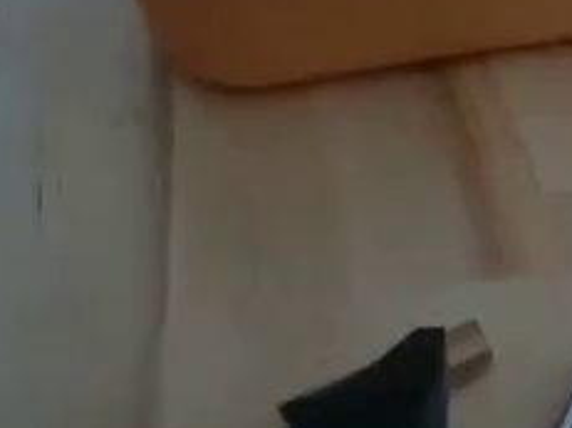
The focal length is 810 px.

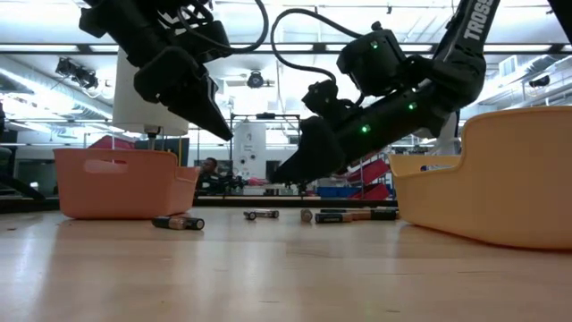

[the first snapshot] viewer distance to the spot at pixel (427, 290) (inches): 7
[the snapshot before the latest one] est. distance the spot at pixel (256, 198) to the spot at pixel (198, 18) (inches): 2
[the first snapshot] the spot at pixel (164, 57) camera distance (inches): 10
